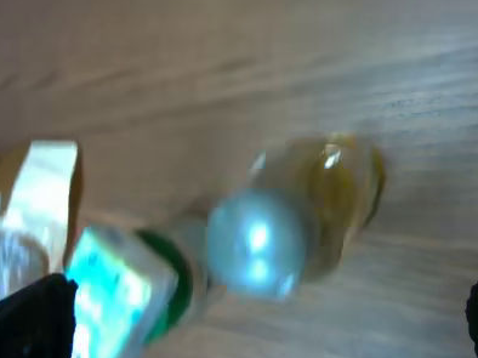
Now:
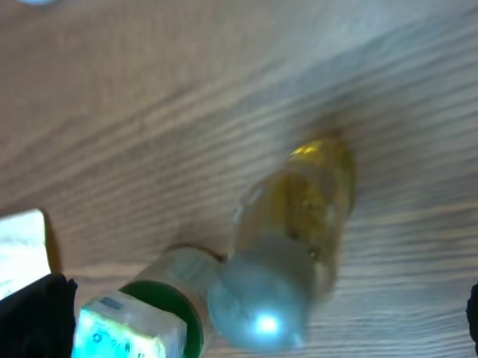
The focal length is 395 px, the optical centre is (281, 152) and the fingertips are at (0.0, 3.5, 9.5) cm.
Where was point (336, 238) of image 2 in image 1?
[348, 220]
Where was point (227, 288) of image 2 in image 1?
[228, 212]
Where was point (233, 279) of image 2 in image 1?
[236, 207]
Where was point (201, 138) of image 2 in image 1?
[244, 114]
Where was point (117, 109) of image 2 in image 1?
[171, 68]
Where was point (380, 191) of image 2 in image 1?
[404, 209]
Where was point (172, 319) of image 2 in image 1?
[166, 267]
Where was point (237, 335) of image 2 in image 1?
[227, 268]
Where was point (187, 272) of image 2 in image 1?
[192, 235]
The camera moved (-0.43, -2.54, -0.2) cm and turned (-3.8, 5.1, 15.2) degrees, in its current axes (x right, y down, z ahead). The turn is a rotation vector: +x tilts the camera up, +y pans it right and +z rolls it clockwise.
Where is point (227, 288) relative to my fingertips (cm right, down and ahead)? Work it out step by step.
In image 1: (228, 212)
Lens distortion: small
With the camera's turn undone = (228, 212) rotated by (3.8, -5.1, -15.2) degrees = (207, 203)
Disparity in y = 203 − 288 = -85 px
Pixels from centre = 203 − 152 = 51 px
Depth = (focal length × move down − pixels from centre × move ahead) ÷ disparity = (395 × (-2.54) − 51 × (-0.2)) ÷ (-85) = (-1003.3 − (-10.2)) ÷ (-85) = -993.1 ÷ (-85) = 11.7 cm
Right of the camera = (x − centre x) × depth ÷ focal length = (227 − 281) × 11.7 ÷ 395 = -1.6 cm
Down from the camera = (y − centre y) × depth ÷ focal length = (288 − 152) × 11.7 ÷ 395 = 4.0 cm
From the fingertips = (right, down, depth) − fingertips = (-1.6, 4.0, 11.7) − (0.0, 3.5, 9.5) = (-1.6, 0.5, 2.2) cm
Between the fingers? no
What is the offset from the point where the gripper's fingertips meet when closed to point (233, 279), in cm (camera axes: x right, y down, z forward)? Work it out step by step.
In image 1: (236, 207)
Lens distortion: small
With the camera's turn undone = (236, 207) rotated by (3.8, -5.1, -15.2) degrees = (214, 196)
Disparity in y = 196 − 279 = -83 px
Pixels from centre = 196 − 152 = 44 px
Depth = (focal length × move down − pixels from centre × move ahead) ÷ disparity = (395 × (-2.54) − 44 × (-0.2)) ÷ (-83) = (-1003.3 − (-8.8)) ÷ (-83) = -994.5 ÷ (-83) = 12.0 cm
Right of the camera = (x − centre x) × depth ÷ focal length = (233 − 281) × 12.0 ÷ 395 = -1.5 cm
Down from the camera = (y − centre y) × depth ÷ focal length = (279 − 152) × 12.0 ÷ 395 = 3.9 cm
From the fingertips = (right, down, depth) − fingertips = (-1.5, 3.9, 12.0) − (0.0, 3.5, 9.5) = (-1.5, 0.4, 2.5) cm
Between the fingers? no
